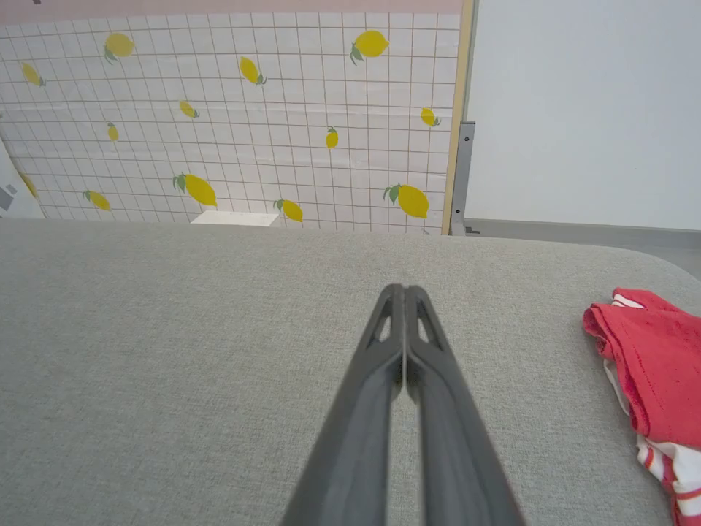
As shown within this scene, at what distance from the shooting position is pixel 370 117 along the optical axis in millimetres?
842

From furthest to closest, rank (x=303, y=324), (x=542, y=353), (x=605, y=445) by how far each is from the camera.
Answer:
1. (x=303, y=324)
2. (x=542, y=353)
3. (x=605, y=445)

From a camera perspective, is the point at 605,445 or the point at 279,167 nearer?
the point at 605,445

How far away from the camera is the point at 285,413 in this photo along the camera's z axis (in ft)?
0.800

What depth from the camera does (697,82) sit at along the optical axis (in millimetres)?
785

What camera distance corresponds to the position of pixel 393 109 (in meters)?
0.822

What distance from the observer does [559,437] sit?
0.212 m

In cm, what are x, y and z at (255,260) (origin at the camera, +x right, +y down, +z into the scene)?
(-10.1, -0.3, 40.9)

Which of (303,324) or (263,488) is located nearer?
(263,488)

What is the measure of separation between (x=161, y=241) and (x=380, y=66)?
1.942ft

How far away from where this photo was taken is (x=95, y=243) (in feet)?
1.530

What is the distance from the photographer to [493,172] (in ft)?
3.340

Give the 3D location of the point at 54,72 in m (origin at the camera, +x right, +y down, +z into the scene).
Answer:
(-0.731, -0.471, 0.940)

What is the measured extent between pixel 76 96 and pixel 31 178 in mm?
354

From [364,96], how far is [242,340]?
692 mm

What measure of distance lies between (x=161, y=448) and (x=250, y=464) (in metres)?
0.058

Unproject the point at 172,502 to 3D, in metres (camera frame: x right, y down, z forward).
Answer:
(-0.097, 0.132, 0.206)

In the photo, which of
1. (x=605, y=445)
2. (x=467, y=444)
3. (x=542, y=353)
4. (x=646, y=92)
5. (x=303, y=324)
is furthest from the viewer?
(x=646, y=92)

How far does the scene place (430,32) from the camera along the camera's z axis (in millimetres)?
727

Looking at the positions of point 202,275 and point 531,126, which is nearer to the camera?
point 202,275

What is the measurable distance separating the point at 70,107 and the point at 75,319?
92.5 cm

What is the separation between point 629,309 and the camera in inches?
10.84

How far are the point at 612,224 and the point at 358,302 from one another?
106.3cm
